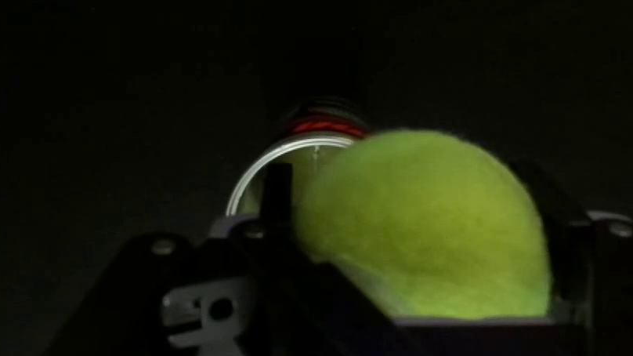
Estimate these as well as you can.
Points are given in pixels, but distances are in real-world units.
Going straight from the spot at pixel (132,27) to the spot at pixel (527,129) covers 30.6cm.
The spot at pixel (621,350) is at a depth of 9.2cm.
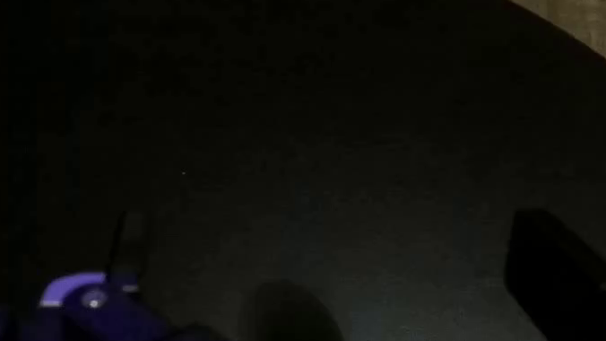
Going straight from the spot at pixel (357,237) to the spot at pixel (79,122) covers 19.2cm.
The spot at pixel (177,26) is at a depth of 38.6cm.
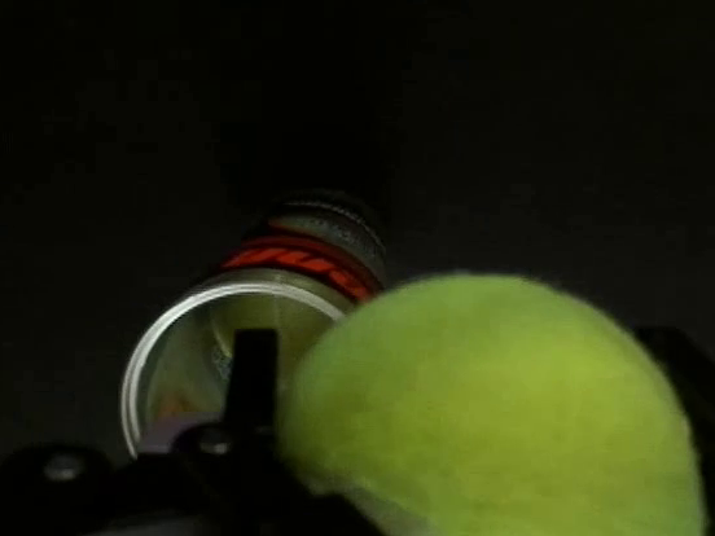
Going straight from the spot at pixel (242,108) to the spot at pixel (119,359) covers 14.6cm.
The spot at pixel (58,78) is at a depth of 46.0cm.
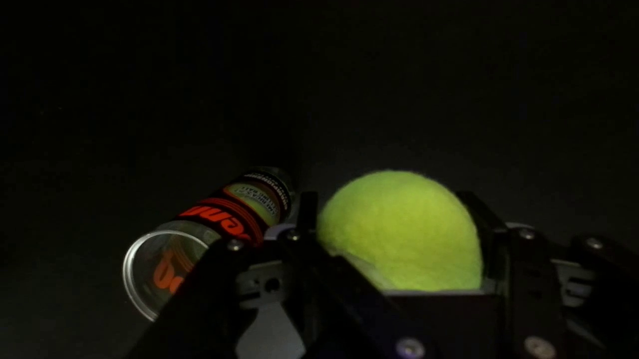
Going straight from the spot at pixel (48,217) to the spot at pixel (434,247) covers 57.9cm.
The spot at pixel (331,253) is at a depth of 13.6cm.
